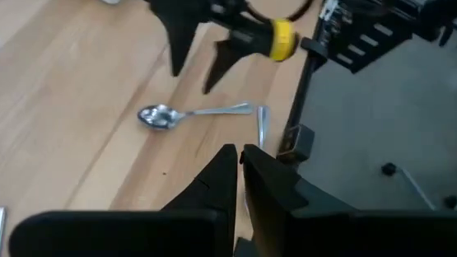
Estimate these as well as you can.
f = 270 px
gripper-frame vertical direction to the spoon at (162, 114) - down
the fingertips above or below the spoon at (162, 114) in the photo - below
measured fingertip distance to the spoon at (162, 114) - 273 mm
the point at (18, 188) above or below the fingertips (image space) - below
